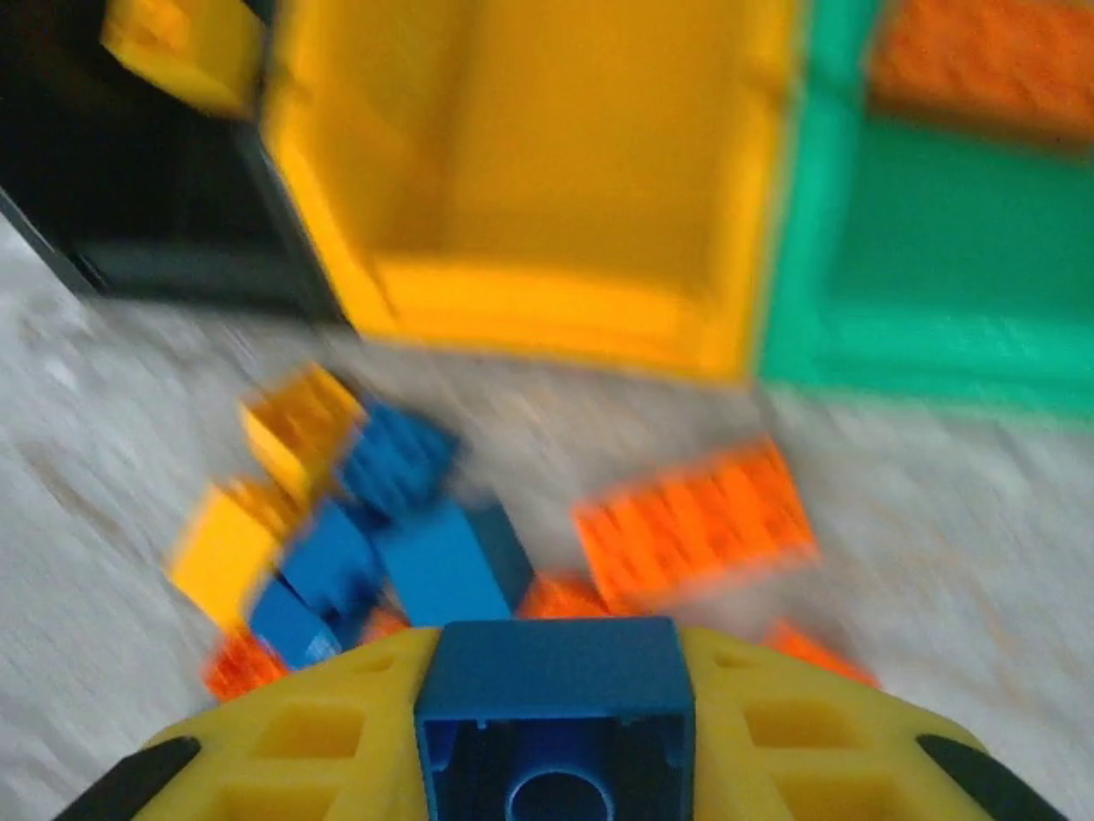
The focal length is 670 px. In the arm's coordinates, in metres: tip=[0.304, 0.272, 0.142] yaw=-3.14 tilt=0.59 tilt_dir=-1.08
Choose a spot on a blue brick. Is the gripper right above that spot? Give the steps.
Blue brick: at (556, 710)
Where the gripper would land: (556, 664)
Gap right in the image: about 0.007 m
Gap up in the image: about 0.003 m
Image right, in the arm's axes = (cos(yaw), sin(yaw)) = (cos(-3.14), sin(-3.14)) = (-1.000, -0.002)
Image up, in the arm's axes = (-sin(yaw), cos(yaw)) = (0.002, -1.000)
Move = gap right * image right + gap up * image up = 0.007 * (-1.000, -0.002) + 0.003 * (0.002, -1.000) = (-0.007, -0.003) m
Goal = tip + move = (0.304, 0.272) + (-0.007, -0.003) = (0.297, 0.269) m
Distance to move = sqrt((-0.007)^2 + (-0.003)^2) = 0.008 m
Lined up (within 0.02 m)? 0.008 < 0.02, so yes
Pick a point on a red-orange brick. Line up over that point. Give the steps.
Red-orange brick: at (983, 60)
Where the gripper would land: (556, 664)
Gap right in the image: about 0.087 m
Gap up in the image: about 0.129 m
Image right, in the arm's axes = (cos(yaw), sin(yaw)) = (cos(-3.14), sin(-3.14)) = (-1.000, -0.002)
Image up, in the arm's axes = (-sin(yaw), cos(yaw)) = (0.002, -1.000)
Move = gap right * image right + gap up * image up = 0.087 * (-1.000, -0.002) + 0.129 * (0.002, -1.000) = (-0.087, -0.129) m
Goal = tip + move = (0.304, 0.272) + (-0.087, -0.129) = (0.217, 0.143) m
Distance to move = sqrt((-0.087)^2 + (-0.129)^2) = 0.156 m
Lined up to begin with (within 0.02 m)? 0.156 >= 0.02, so no
